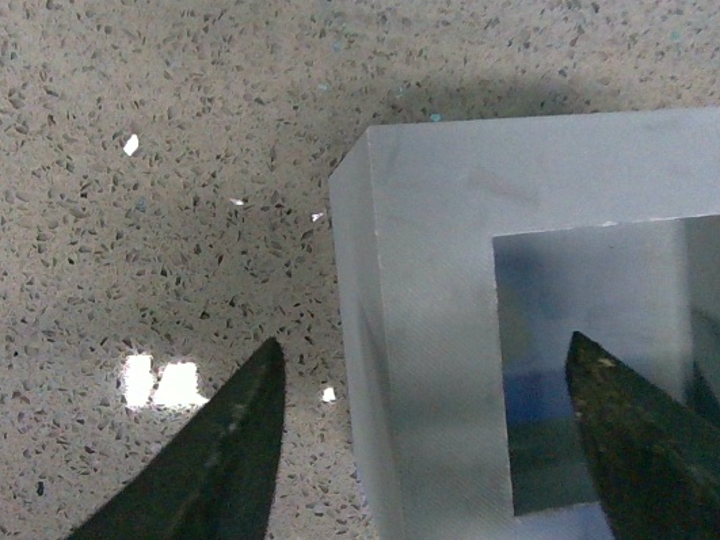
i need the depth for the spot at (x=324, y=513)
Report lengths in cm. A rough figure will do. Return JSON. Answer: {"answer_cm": 17}
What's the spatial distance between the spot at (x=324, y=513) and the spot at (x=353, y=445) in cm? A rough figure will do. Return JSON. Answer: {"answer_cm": 2}
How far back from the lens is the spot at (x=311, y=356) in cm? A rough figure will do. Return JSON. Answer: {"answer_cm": 17}
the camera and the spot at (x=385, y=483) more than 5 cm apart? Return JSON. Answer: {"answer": true}
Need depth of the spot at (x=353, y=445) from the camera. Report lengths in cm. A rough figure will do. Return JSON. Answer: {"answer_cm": 17}
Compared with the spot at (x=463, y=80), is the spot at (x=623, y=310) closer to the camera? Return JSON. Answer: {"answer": true}
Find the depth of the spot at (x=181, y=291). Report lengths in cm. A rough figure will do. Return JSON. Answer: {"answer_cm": 16}
